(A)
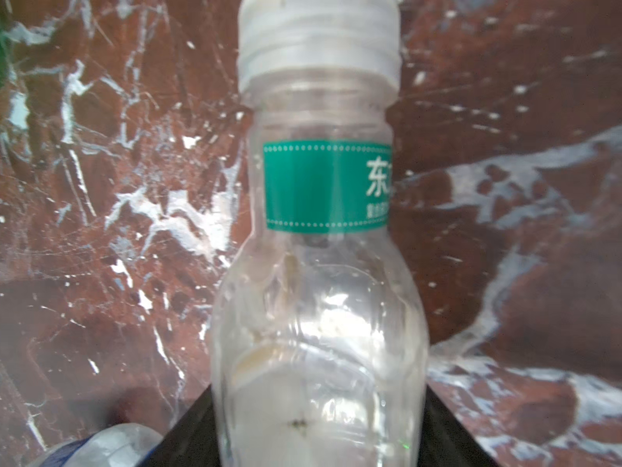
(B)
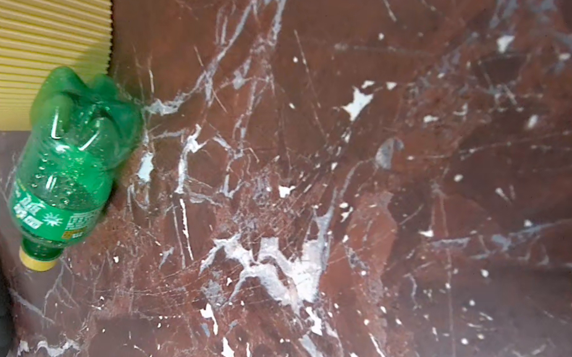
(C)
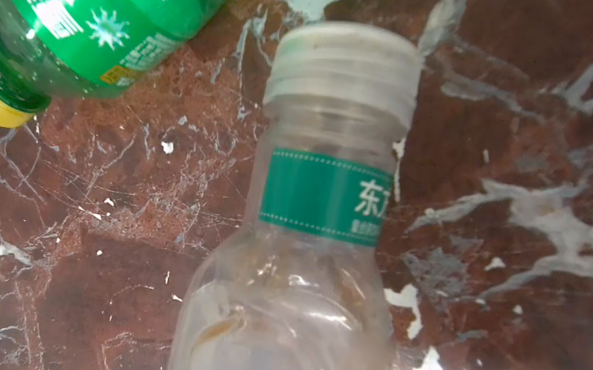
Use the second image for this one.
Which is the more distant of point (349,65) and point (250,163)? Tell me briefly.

Point (250,163) is farther.

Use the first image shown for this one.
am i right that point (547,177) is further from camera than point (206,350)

No.

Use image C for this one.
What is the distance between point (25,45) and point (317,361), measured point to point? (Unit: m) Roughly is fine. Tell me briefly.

About 0.12 m, straight-line.

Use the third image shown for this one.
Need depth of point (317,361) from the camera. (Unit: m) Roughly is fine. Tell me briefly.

Point (317,361) sits about 0.09 m away.

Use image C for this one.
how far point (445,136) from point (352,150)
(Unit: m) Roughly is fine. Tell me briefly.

Straight line: 0.04 m.

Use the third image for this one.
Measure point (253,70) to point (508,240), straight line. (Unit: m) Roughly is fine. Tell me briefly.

approx 0.10 m

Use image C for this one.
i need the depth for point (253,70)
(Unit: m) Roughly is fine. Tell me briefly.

Its depth is about 0.15 m.

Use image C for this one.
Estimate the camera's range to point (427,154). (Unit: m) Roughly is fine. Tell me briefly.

0.13 m from the camera.

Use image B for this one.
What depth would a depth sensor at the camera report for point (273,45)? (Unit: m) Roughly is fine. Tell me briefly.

It's 0.20 m away.

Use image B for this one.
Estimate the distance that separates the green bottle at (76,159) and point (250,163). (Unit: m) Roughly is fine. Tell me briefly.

0.11 m or so.

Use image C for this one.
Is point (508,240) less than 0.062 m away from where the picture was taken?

No.

